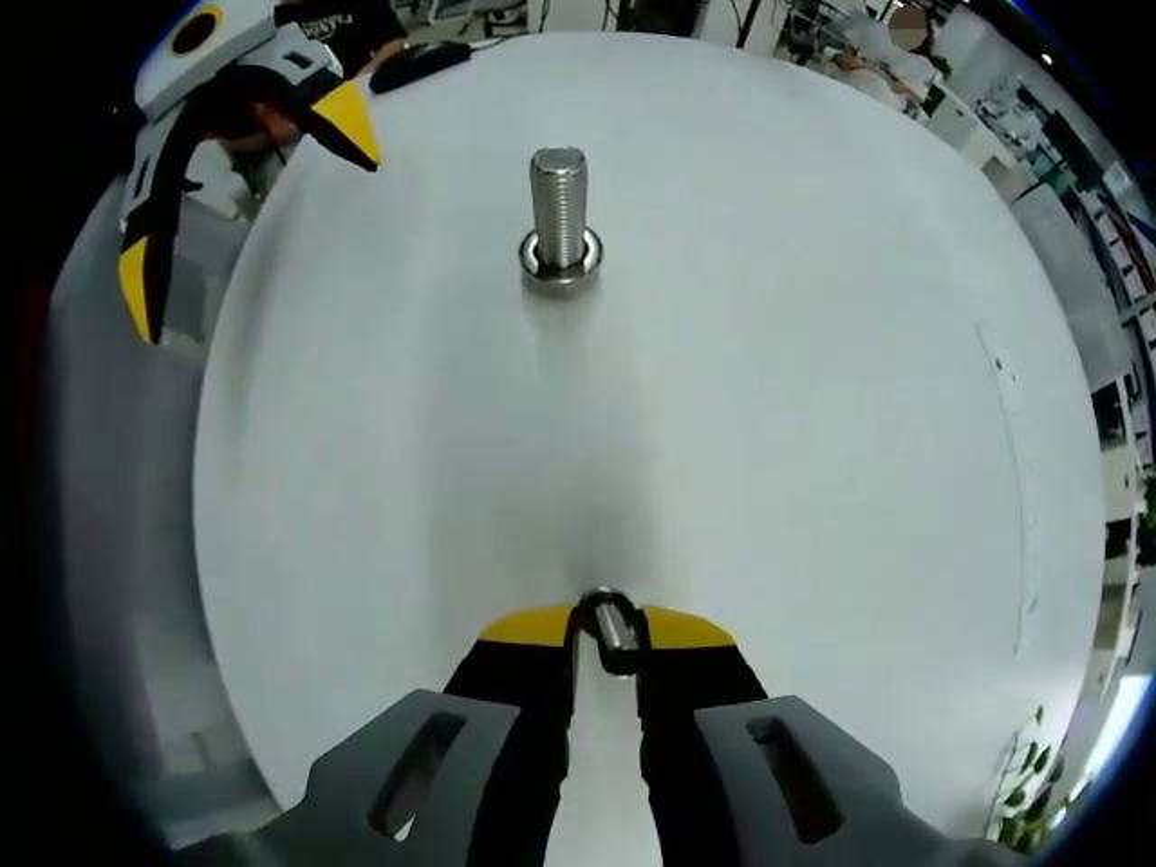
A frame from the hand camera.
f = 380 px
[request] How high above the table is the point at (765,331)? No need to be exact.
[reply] 0 in.
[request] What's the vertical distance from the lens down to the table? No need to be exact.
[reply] 6 in.
